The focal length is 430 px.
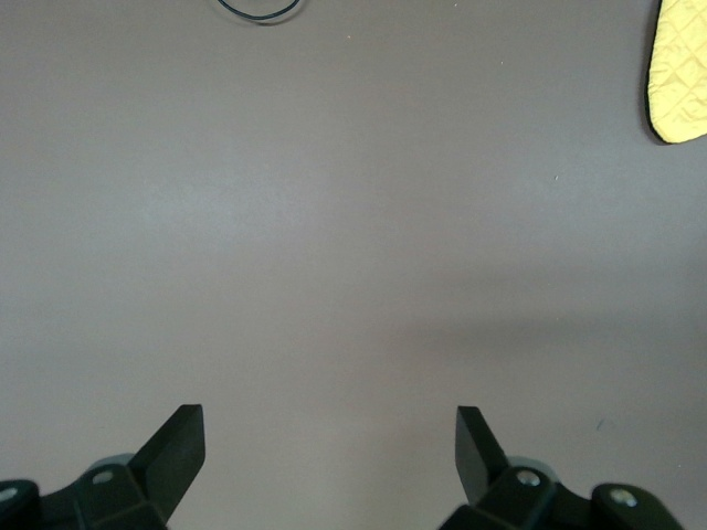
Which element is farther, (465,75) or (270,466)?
(270,466)

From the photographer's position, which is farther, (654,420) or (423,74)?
(654,420)

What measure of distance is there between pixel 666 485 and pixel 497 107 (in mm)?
626

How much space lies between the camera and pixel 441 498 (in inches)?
25.86

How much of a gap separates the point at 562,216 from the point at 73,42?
0.741 metres

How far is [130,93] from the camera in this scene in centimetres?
60.7

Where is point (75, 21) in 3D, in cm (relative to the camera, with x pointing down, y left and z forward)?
(-35.0, 39.6, 59.9)

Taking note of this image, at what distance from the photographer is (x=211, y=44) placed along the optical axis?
59.9 cm

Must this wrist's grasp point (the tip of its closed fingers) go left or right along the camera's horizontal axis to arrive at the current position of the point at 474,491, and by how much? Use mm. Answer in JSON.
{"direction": "right", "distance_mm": 46}

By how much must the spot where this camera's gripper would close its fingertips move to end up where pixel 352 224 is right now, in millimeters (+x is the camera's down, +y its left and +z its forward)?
(-127, -5, 455)

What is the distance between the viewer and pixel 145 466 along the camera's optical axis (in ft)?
0.376

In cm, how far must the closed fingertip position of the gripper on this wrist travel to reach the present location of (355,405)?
50.1

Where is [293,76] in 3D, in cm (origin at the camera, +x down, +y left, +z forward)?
(-27.3, 9.0, 60.2)

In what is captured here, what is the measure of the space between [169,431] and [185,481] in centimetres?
1.9

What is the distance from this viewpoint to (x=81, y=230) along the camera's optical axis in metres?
0.625

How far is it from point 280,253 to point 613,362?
0.521 meters

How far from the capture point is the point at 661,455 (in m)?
0.647

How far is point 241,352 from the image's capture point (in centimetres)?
63.9

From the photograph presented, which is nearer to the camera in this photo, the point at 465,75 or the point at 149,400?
the point at 465,75

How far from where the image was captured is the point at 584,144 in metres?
0.606

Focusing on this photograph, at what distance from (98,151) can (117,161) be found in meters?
0.030

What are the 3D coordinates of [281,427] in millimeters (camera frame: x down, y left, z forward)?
(240, 115, 649)

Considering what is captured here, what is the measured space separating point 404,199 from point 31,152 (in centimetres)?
54.5

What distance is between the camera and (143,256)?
2.059ft

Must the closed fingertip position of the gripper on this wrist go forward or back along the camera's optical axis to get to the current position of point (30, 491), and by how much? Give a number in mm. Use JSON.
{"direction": "back", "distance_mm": 64}
